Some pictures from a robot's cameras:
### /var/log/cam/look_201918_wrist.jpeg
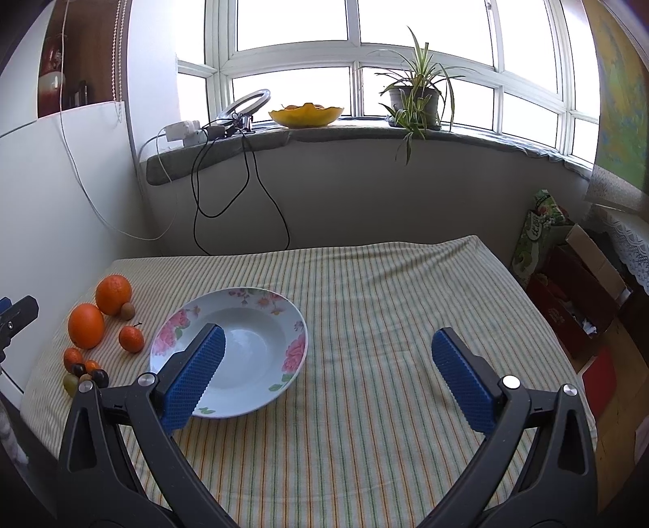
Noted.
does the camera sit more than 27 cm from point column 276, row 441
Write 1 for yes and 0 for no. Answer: 0
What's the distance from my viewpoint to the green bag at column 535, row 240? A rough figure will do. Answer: I'd say 56 cm.
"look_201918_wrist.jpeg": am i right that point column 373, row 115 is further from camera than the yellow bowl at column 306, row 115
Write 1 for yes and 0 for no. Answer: 1
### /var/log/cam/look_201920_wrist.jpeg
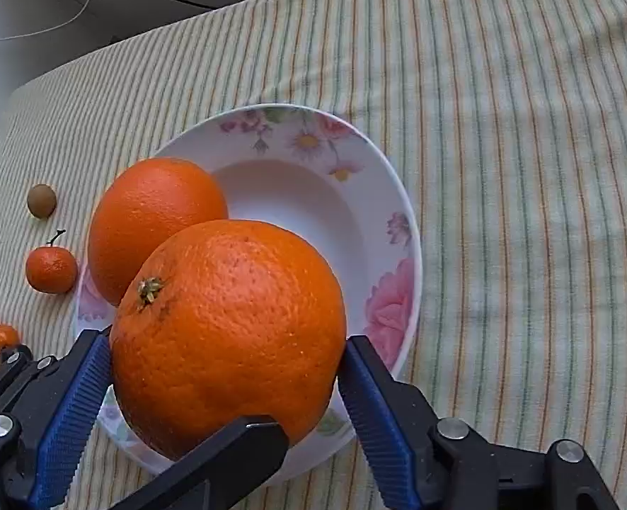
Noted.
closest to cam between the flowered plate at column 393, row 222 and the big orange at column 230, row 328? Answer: The big orange is closer.
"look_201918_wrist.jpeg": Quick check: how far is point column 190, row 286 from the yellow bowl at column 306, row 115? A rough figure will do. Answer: 43 cm
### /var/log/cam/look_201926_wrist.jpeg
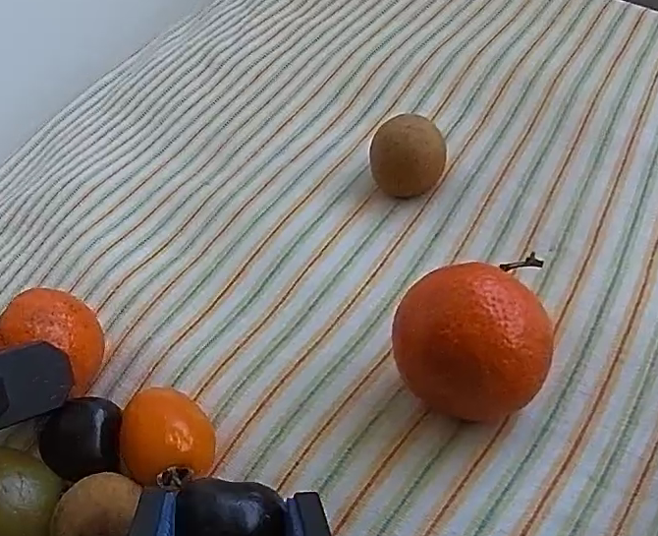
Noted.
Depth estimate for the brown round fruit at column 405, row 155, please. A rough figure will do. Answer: Depth: 19 cm.
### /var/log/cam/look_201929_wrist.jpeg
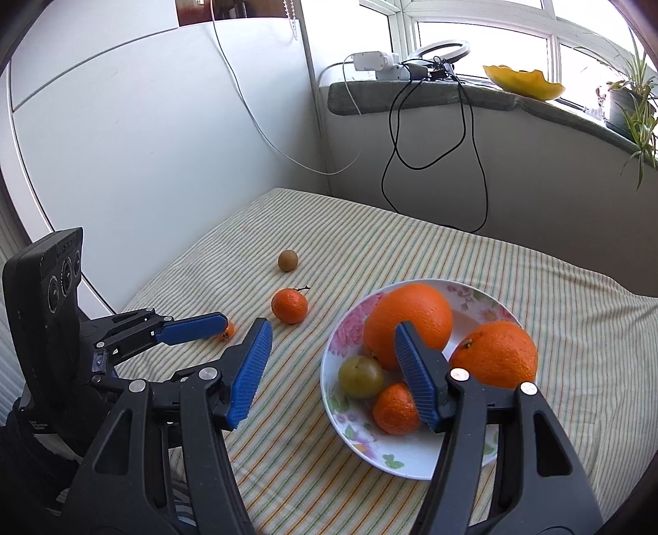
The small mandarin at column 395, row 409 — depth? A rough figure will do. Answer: Somewhere near 14 cm.
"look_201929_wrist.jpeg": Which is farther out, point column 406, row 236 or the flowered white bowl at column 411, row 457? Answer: Probably point column 406, row 236.
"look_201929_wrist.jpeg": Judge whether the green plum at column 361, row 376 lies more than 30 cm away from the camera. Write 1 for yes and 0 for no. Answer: 0
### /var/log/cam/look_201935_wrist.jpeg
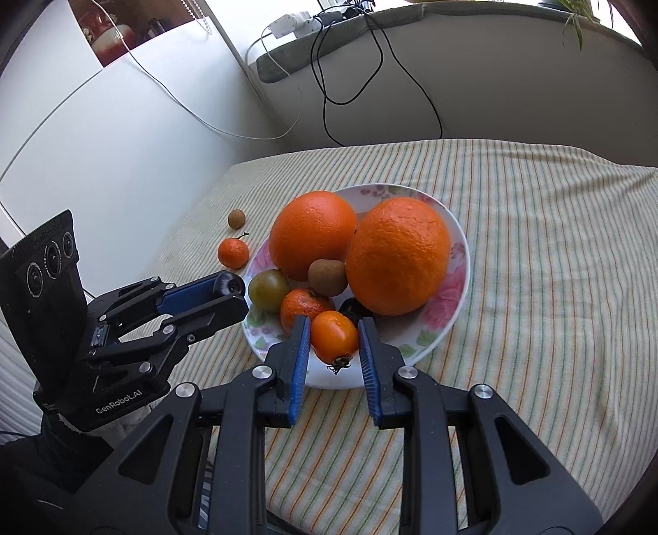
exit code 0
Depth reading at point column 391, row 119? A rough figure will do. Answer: Looks like 46 cm.
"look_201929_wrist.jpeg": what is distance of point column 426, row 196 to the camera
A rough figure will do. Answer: 52 cm or so.
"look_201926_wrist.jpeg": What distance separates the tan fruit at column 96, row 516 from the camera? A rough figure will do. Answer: Somewhere near 12 cm.
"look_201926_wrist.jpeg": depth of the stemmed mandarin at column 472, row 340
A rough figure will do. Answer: About 12 cm.
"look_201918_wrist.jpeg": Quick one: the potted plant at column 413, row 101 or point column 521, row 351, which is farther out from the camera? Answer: It's the potted plant at column 413, row 101.
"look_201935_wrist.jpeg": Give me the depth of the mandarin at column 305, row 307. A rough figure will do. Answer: It's 16 cm away.
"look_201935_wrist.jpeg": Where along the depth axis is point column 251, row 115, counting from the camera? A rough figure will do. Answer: Close to 55 cm.
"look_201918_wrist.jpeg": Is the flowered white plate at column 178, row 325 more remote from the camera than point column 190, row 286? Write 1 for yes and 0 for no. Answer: 0
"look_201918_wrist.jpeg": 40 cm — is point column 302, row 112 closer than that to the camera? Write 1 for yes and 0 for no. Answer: 0
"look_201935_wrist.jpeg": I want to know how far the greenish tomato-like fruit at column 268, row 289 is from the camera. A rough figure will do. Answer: Maybe 18 cm.
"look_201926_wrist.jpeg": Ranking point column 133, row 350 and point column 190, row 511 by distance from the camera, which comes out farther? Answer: That would be point column 133, row 350.
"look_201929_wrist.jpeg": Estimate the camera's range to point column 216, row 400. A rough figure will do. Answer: The depth is 6 cm.
